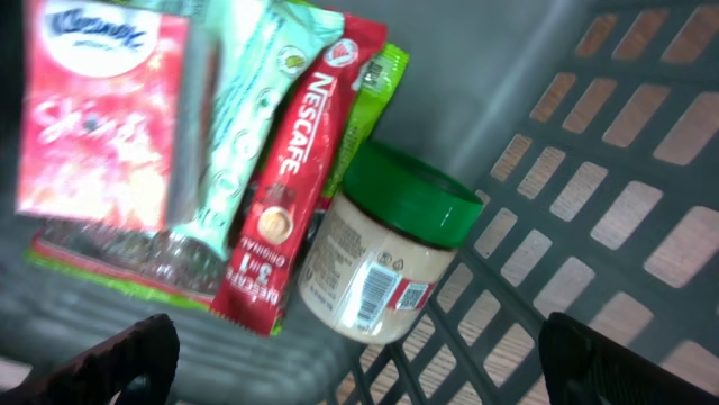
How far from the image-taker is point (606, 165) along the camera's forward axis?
5.96 inches

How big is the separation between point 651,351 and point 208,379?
242 mm

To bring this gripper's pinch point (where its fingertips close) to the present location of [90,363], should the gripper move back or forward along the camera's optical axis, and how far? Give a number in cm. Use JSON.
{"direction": "back", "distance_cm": 2.8}

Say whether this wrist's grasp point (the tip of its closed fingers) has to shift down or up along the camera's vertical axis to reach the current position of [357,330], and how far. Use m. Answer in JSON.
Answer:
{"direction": "down", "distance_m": 0.025}

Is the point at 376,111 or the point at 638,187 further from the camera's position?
the point at 376,111

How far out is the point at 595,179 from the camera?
0.153 meters

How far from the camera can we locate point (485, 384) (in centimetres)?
15.9

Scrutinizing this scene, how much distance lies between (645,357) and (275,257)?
147 millimetres

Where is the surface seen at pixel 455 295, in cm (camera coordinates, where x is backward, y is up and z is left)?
(-19.4, -4.9, -5.1)

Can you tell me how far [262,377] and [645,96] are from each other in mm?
267

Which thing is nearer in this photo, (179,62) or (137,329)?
(137,329)

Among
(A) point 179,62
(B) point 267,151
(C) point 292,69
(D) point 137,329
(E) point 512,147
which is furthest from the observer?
(E) point 512,147

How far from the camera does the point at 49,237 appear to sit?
172 millimetres

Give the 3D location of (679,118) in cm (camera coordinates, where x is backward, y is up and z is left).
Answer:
(-13.4, 3.2, -11.8)

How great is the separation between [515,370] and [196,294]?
0.511 ft

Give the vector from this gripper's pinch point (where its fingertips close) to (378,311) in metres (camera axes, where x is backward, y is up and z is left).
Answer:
(-0.071, -0.015, -0.009)

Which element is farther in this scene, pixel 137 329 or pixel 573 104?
pixel 573 104

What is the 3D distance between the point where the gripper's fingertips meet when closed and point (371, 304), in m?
0.071

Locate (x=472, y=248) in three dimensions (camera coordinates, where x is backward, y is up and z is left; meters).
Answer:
(-0.199, -0.024, -0.061)

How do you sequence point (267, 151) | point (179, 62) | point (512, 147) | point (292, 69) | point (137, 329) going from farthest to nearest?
point (512, 147)
point (267, 151)
point (292, 69)
point (179, 62)
point (137, 329)

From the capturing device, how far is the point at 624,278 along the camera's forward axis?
130 millimetres

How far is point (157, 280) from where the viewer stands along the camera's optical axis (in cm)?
18.4

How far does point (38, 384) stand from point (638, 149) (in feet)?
0.625

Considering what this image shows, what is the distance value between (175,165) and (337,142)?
0.238ft

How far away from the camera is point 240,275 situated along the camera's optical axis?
17.9cm

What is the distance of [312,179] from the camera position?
0.175 meters

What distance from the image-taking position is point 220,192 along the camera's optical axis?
6.34 inches
